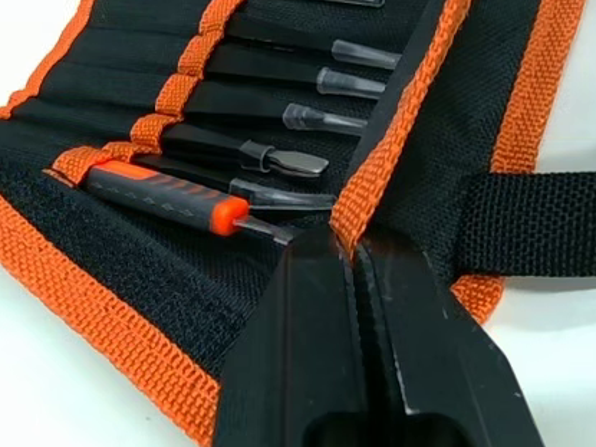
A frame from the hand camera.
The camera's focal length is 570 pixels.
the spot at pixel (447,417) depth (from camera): 2.3 inches
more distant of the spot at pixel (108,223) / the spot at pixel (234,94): The spot at pixel (234,94)
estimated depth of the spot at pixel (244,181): 5.4 inches
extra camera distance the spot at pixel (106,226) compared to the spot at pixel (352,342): 2.3 inches
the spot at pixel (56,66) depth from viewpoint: 7.0 inches
